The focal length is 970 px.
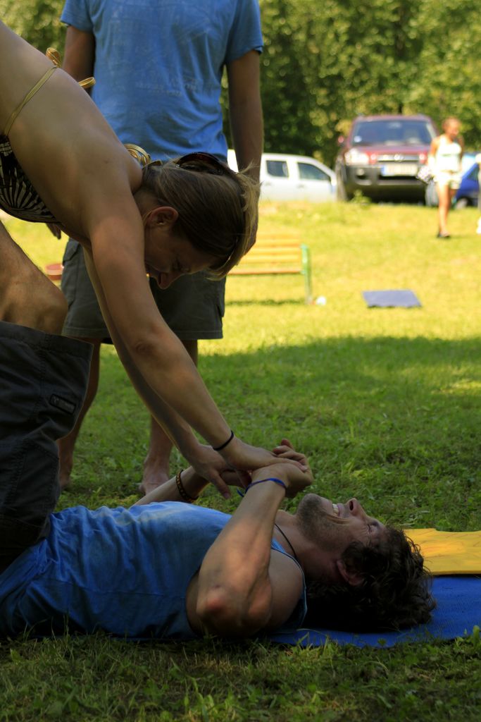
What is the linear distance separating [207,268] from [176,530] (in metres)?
0.86

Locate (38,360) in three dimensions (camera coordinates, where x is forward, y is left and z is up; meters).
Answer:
(2.90, 0.61, 0.00)

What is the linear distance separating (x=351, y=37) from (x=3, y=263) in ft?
116

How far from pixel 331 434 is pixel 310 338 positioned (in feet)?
13.0

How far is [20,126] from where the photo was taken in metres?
2.91

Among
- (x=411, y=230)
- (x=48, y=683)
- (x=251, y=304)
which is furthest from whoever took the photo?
(x=411, y=230)

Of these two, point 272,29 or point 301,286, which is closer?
point 301,286

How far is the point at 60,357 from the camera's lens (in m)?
2.95

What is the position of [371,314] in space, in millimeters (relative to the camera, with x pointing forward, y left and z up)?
(11242, -1524, 545)

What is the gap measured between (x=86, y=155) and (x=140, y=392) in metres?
0.97

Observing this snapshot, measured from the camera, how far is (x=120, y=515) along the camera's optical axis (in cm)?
314

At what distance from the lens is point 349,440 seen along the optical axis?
5512 mm

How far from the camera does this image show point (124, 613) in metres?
2.96

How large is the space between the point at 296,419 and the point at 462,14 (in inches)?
1296

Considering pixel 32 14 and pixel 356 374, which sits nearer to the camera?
pixel 356 374

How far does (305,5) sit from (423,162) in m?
17.2

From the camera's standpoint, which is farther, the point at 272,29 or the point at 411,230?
the point at 272,29

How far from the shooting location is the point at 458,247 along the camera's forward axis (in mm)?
15453

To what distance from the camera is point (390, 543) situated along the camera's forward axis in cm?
315

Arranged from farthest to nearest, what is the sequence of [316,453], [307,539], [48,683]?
1. [316,453]
2. [307,539]
3. [48,683]

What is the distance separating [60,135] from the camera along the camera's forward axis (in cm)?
287

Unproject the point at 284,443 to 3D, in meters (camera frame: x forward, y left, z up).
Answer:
(3.34, -0.15, -0.29)

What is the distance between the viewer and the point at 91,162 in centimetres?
284
